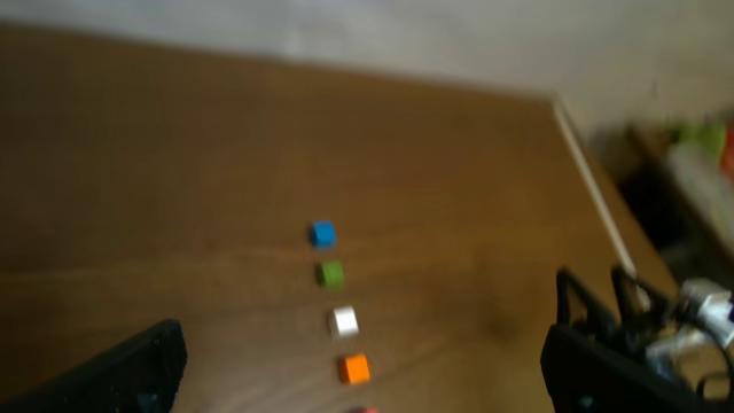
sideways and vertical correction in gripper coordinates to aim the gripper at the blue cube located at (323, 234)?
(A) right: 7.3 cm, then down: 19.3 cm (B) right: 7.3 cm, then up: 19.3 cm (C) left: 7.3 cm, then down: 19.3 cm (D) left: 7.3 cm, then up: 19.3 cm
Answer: (C)
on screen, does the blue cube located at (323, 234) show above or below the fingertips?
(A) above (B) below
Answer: (A)
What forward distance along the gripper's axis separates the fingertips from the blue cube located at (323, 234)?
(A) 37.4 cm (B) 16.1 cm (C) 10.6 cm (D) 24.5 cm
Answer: (A)
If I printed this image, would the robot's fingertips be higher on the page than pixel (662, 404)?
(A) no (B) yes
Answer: (B)
